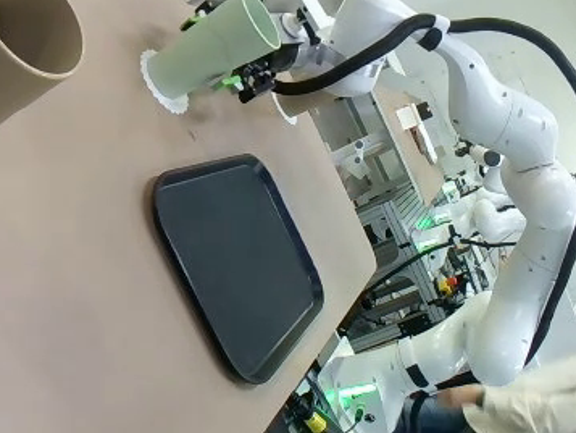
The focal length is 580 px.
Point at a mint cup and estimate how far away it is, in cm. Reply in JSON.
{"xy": [231, 36], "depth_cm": 67.7}
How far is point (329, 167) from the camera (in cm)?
125.9
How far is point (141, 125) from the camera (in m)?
0.64
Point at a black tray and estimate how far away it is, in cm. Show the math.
Pixel: (228, 233)
Opposite edges: (195, 165), (286, 354)
Size in pixels = sqrt((286 - 195)^2 + (354 - 165)^2) = 210 px
Actual size ≈ 26.5 cm
Distance = focal length * actual size / size in pixels = 580 * 26.5 / 210 = 73.2 cm
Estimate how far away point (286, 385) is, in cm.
72.1
